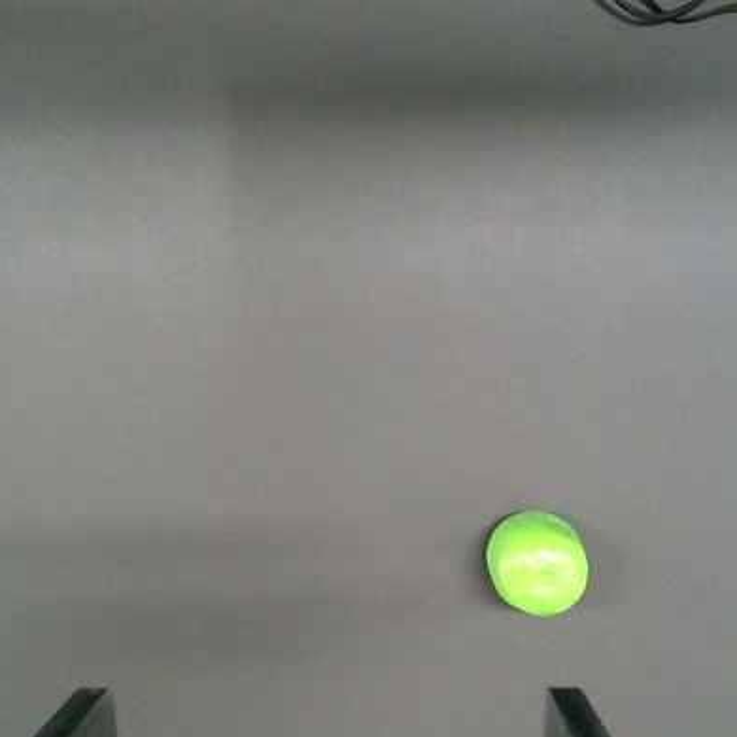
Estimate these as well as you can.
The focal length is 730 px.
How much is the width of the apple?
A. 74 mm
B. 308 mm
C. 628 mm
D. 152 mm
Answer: A
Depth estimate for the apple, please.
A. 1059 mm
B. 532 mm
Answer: B
